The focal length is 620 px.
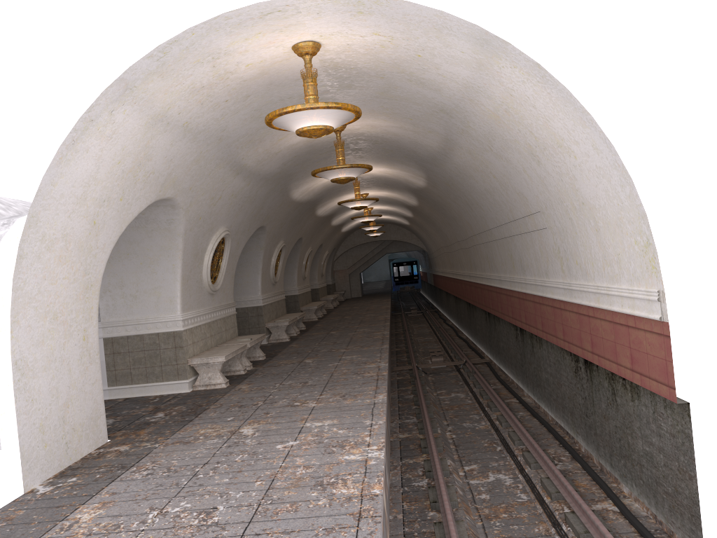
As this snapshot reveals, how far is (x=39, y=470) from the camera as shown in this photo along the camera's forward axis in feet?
18.6

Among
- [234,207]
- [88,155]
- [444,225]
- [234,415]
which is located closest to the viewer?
[88,155]

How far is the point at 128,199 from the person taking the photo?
7144 mm

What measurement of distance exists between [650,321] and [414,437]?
4.94m

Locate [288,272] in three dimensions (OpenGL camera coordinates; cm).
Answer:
(-244, -13, -2172)

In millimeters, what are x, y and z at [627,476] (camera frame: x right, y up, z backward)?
(2925, -2248, -6745)

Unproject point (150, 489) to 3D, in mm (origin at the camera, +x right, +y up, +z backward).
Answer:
(-1734, -1839, -5187)

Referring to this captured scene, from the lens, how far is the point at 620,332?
6.26m

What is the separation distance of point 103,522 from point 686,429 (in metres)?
4.68

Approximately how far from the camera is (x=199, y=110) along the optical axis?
23.1 ft

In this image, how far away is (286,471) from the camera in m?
5.31

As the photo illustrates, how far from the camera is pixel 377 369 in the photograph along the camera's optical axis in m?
10.1

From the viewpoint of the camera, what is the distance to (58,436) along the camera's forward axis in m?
6.03

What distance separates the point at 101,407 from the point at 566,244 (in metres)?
5.77

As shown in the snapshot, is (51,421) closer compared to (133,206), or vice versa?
(51,421)

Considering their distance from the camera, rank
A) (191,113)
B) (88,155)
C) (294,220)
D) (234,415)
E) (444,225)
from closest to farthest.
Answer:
(88,155)
(191,113)
(234,415)
(294,220)
(444,225)

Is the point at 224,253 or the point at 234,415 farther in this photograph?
the point at 224,253

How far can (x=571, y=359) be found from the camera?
27.9 feet

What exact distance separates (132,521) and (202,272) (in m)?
6.61

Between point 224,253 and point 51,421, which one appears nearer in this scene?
point 51,421

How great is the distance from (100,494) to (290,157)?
24.0 ft

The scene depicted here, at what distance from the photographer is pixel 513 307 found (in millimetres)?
11818

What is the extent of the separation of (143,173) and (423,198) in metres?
11.4
